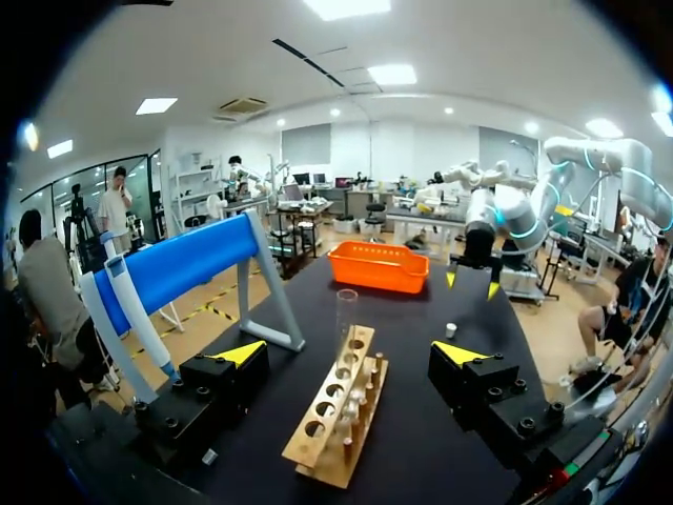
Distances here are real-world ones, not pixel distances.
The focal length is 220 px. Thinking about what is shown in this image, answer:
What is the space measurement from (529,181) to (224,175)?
5.550 metres

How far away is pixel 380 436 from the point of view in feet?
0.810

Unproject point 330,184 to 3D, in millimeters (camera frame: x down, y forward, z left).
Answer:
(-2073, 5641, 428)

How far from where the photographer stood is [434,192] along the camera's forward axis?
2220 millimetres

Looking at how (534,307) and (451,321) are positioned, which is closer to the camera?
(451,321)

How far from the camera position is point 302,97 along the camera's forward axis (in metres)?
3.205

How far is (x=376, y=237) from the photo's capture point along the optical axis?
3815 mm

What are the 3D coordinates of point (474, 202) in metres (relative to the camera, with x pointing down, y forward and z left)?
(-0.179, 0.564, -0.376)

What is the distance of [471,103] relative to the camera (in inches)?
104.34

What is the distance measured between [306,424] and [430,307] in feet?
1.467

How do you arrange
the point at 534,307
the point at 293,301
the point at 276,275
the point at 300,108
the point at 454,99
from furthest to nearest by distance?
the point at 300,108
the point at 454,99
the point at 534,307
the point at 293,301
the point at 276,275

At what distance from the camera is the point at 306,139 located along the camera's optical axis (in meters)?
5.462

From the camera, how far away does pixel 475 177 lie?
59.24 inches

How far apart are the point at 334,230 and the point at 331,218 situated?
3.567 feet

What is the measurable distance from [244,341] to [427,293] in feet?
1.642

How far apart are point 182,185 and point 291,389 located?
15.824ft

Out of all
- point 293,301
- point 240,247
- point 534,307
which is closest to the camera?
point 240,247

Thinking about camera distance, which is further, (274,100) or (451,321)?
(274,100)

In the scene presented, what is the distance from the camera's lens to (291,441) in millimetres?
174

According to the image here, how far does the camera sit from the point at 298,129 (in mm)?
5413

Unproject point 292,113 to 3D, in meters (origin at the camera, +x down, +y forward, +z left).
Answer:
(-3.195, 3.877, 1.151)

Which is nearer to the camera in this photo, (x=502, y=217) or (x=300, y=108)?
(x=502, y=217)

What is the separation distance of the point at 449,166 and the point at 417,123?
128.4 centimetres
